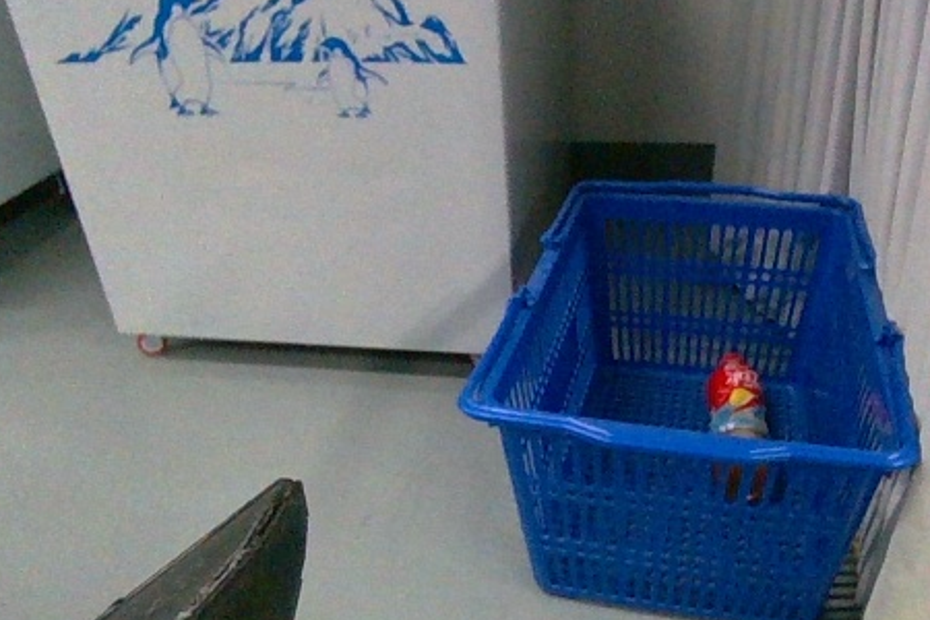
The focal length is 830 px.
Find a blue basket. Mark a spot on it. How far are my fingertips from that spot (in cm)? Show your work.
Where the fingertips would meet: pixel (633, 513), depth ≈ 10.0 cm
Blue basket: pixel (654, 513), depth ≈ 64.1 cm
Ahead = object depth - fingertip depth = 64.1 - 10.0 = 54.1 cm
Right of the fingertips ≈ 5.8 cm
Down from the fingertips ≈ 12.2 cm
Distance = √(ahead² + right² + down²) = √(54.1² + 5.8² + 12.2²) = 55.8 cm
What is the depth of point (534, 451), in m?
0.627
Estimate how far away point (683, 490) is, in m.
0.622
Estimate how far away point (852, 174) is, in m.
0.828
